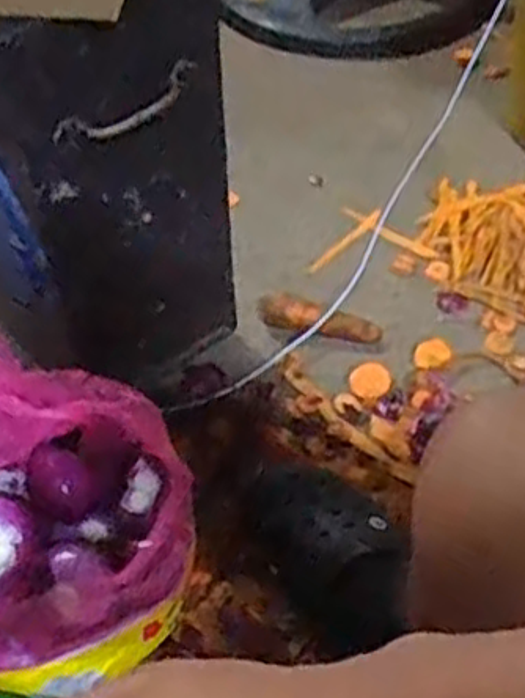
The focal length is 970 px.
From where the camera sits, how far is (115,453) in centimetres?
68.6

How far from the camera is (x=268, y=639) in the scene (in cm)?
84.9

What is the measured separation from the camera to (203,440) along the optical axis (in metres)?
1.009

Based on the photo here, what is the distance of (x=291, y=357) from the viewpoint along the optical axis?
3.599 ft

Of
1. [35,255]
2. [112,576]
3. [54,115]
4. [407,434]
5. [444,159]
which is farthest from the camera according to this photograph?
[444,159]

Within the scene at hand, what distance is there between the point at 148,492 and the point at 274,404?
371 millimetres

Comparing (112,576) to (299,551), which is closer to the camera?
(112,576)

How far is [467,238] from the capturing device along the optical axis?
1183mm

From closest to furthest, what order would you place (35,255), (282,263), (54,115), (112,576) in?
(112,576)
(54,115)
(35,255)
(282,263)

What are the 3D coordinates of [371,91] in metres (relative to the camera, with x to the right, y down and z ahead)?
(0.153, -0.359, 1.359)

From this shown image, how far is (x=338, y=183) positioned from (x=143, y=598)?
2.405ft

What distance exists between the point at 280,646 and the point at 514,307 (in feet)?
1.643

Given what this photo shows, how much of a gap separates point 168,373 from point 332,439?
189 mm

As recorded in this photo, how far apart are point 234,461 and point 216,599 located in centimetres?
16.8

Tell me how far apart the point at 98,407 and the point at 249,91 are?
0.720 meters

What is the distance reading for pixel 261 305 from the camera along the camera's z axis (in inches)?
43.88

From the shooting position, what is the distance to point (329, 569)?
0.881 metres

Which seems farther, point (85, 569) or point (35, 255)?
point (35, 255)

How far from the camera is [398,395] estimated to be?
3.453 feet

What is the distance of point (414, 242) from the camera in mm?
1202

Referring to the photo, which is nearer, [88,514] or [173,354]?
[88,514]

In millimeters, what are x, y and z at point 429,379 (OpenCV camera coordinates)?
(182, 34, 1057)

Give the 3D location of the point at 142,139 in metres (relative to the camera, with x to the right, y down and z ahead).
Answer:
(-0.101, -0.176, 0.814)
